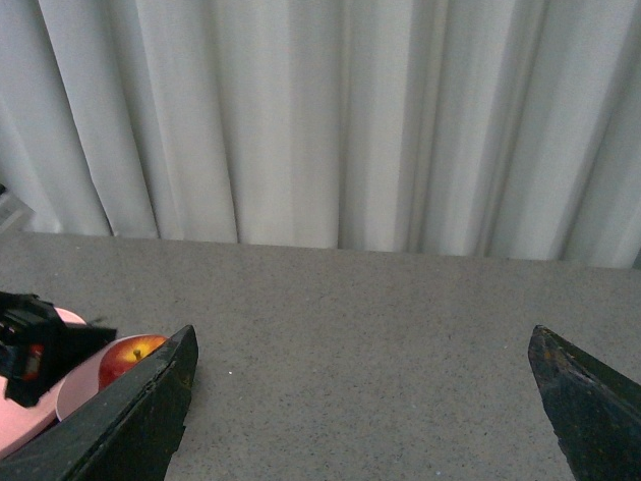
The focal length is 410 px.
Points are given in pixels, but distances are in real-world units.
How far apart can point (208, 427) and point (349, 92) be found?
0.47m

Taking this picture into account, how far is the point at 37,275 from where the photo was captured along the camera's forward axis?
62.6cm

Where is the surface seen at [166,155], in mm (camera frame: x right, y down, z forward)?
(-234, -129, 615)

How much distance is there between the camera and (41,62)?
56.3cm

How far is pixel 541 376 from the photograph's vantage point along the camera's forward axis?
94 mm

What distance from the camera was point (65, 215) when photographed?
0.71 metres

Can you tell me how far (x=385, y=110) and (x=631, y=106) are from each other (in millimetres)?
343

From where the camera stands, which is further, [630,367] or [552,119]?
[552,119]

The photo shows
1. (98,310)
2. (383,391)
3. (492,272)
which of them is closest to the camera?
(383,391)

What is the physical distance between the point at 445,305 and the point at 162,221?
0.49m

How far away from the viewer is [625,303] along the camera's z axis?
0.56 meters

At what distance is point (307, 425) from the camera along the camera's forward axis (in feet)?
1.31

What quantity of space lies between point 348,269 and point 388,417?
261 mm

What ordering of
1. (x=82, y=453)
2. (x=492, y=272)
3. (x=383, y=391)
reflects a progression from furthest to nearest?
1. (x=492, y=272)
2. (x=383, y=391)
3. (x=82, y=453)

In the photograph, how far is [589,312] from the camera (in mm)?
541

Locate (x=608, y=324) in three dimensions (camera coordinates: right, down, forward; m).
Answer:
(0.377, 0.110, 0.522)

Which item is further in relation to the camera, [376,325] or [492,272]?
[492,272]

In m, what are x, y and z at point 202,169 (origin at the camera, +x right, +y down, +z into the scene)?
(-0.182, -0.110, 0.631)

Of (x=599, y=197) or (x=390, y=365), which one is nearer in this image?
(x=390, y=365)

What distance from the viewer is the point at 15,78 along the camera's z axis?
571 mm

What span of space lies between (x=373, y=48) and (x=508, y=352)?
42.2 cm

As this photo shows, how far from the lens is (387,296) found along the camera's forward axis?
573mm

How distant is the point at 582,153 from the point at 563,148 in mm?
27
